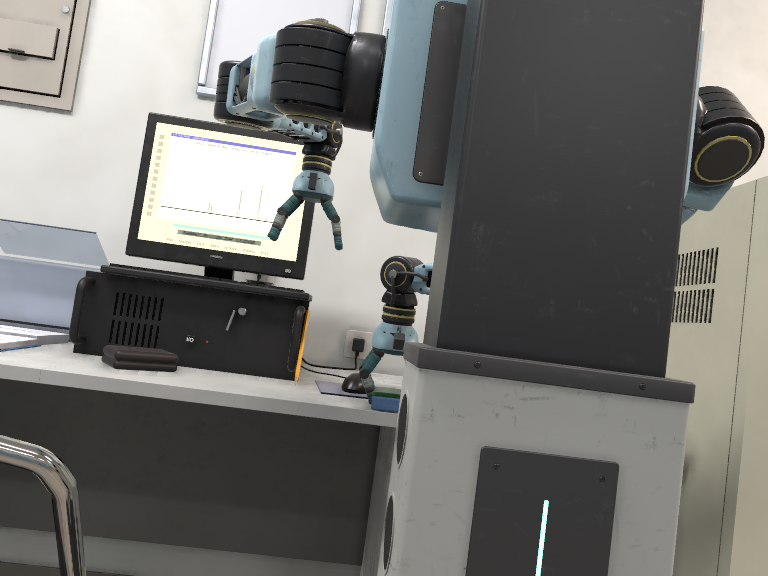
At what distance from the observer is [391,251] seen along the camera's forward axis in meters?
1.809

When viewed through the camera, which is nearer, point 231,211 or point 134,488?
point 231,211

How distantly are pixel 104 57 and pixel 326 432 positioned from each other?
1.303 meters

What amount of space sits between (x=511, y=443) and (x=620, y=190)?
216 mm

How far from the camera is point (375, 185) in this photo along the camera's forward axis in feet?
2.160

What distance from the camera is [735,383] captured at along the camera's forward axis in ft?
3.152

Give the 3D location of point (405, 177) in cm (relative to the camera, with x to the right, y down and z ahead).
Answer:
(2.1, -10.7, 57.1)

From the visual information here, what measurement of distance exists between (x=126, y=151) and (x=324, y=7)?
2.452 ft

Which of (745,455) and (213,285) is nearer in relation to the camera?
(745,455)

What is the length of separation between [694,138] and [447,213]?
13.81 inches

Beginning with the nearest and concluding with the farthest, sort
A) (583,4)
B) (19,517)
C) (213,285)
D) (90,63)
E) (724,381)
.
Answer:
(583,4) < (724,381) < (213,285) < (19,517) < (90,63)

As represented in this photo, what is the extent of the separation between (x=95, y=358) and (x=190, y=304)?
8.46 inches

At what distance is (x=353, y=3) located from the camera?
1824 mm

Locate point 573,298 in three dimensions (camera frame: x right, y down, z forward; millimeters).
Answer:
(148, 8, 460)

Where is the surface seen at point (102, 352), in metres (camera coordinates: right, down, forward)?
(-0.601, 0.138, 1.260)

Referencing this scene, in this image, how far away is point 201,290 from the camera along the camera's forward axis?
4.202 feet

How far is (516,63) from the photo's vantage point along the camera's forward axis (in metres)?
0.467

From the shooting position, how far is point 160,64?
1.788 metres

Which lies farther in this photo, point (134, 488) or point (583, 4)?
point (134, 488)

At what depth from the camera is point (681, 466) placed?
445mm

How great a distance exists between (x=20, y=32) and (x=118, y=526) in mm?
1458

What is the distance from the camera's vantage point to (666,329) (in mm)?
464

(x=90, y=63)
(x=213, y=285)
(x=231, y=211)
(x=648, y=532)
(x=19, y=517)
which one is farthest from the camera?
(x=90, y=63)
